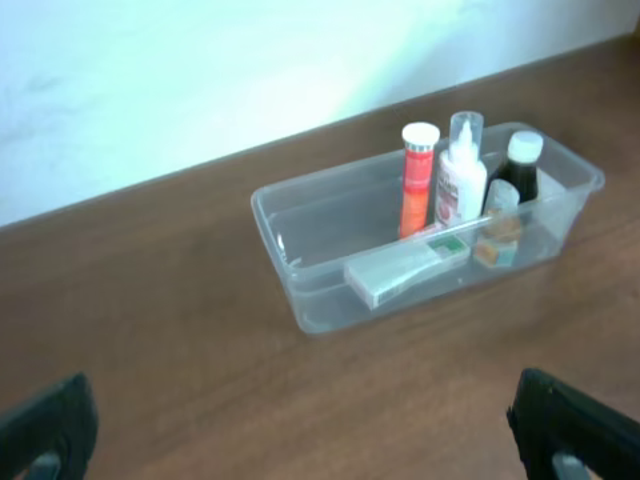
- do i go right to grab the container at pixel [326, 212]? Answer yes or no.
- Yes.
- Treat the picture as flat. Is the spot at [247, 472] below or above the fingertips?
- Below.
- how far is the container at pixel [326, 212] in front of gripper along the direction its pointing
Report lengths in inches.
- 14.8 inches.
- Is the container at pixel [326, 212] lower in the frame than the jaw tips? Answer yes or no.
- No.
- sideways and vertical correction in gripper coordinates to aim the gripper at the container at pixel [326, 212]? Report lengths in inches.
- 0.8 inches right, then 4.4 inches down.
